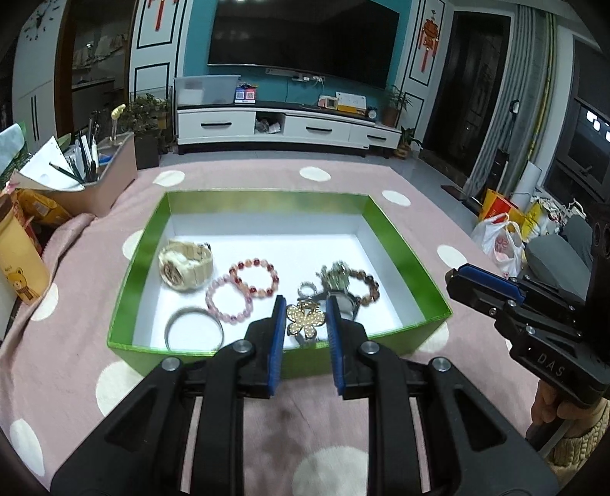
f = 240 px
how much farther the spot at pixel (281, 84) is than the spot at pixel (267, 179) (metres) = 1.2
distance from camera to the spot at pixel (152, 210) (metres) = 0.3
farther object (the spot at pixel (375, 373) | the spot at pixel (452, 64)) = spot at pixel (452, 64)
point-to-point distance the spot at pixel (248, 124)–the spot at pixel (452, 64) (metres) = 2.5
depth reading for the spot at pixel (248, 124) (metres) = 1.6
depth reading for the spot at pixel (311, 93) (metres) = 1.8
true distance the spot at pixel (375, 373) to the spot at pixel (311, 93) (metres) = 2.3
